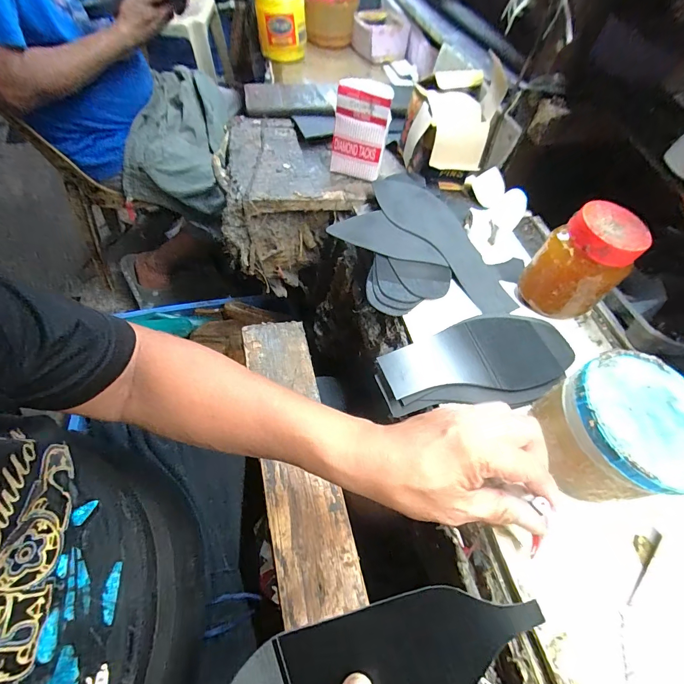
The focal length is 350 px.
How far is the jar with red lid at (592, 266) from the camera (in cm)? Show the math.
Opposite edges: (630, 211), (531, 310)
Real span: about 15.0 cm
Apparent span = sqrt((630 - 531)^2 + (310 - 211)^2) = 140 px
Depth = focal length * real span / apparent span = 350 * 15.0 / 140 = 37.5 cm
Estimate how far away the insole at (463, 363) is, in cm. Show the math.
Opposite edges: (378, 364), (572, 349)
Real span: about 20.1 cm
Apparent span = sqrt((572 - 378)^2 + (364 - 349)^2) = 195 px
Depth = focal length * real span / apparent span = 350 * 20.1 / 195 = 36.1 cm
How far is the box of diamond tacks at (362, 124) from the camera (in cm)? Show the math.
Opposite edges: (366, 79), (356, 179)
Real span: about 14.3 cm
Apparent span = sqrt((366 - 356)^2 + (179 - 79)^2) = 100 px
Depth = focal length * real span / apparent span = 350 * 14.3 / 100 = 50.0 cm
